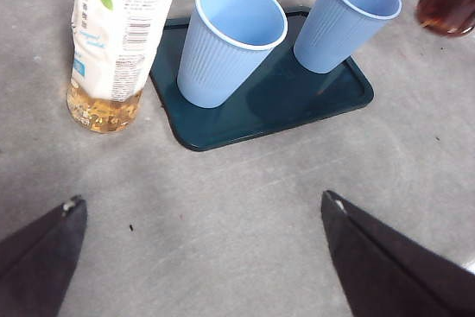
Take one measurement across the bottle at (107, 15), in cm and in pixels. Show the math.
Actual span ≈ 6.0 cm
Endpoints: (73, 13), (165, 19)
Span in pixels = √((165 − 73)² + (19 − 13)²) = 92 px
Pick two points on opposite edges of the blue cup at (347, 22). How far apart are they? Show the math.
Actual span ≈ 6.9 cm
Endpoints: (313, 6), (372, 35)
Span in pixels = √((372 − 313)² + (35 − 6)²) = 66 px
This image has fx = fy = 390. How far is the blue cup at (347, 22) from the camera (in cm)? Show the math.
Depth = focal length × actual span ÷ span in pixels = 390 × 6.9 ÷ 66 = 40.8 cm
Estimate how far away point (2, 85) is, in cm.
34.7
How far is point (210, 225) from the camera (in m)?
0.336
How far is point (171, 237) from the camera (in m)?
0.321
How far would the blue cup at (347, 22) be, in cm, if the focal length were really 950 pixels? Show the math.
Depth = focal length × actual span ÷ span in pixels = 950 × 6.9 ÷ 66 = 99.3 cm
